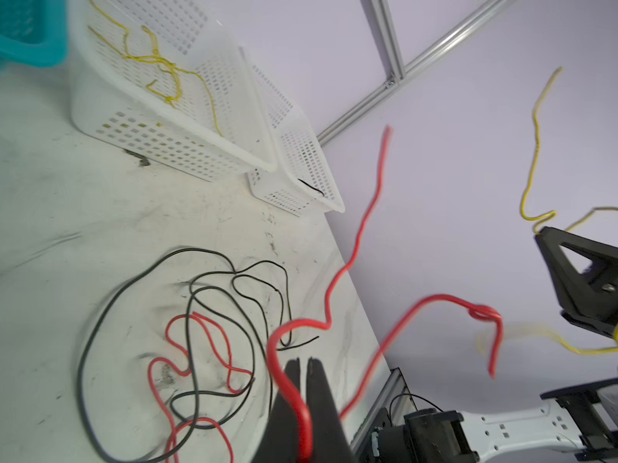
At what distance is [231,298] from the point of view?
13.72 inches

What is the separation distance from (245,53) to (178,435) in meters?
0.622

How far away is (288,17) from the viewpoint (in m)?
0.551

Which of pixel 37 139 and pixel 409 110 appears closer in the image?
pixel 37 139

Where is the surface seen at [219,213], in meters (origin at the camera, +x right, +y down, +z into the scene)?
(-0.141, -0.027, 0.408)

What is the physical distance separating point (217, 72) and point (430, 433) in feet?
2.242

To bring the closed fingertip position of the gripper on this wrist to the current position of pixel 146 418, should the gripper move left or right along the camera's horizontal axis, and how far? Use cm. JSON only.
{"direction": "left", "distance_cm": 13.2}

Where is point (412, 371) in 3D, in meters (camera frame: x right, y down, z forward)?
(0.288, 0.367, 0.742)

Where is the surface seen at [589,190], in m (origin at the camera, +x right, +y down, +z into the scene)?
(0.635, -0.089, 0.601)

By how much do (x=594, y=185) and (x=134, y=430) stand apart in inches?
35.70

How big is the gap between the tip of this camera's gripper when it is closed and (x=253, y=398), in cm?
26.1

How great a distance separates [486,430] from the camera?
1.321ft

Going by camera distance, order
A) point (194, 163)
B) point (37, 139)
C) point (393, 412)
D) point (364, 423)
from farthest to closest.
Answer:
point (393, 412), point (364, 423), point (194, 163), point (37, 139)

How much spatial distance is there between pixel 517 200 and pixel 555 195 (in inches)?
2.82

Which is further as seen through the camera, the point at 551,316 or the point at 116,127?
the point at 551,316

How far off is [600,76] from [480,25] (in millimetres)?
305

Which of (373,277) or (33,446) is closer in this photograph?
(33,446)

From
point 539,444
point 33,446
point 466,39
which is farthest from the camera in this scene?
point 466,39

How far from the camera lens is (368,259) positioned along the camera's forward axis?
0.827 meters

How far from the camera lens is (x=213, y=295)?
326 mm

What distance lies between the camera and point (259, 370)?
33.5cm

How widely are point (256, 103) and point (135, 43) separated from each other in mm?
201

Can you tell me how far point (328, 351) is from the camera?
1.598 feet

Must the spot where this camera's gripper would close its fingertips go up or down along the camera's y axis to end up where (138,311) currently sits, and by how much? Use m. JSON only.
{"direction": "down", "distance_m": 0.021}

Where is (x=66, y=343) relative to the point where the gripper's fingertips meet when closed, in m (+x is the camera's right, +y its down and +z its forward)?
(-0.179, 0.029, 0.099)

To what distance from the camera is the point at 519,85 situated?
0.680 meters

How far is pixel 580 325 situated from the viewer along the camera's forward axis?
10.17 inches
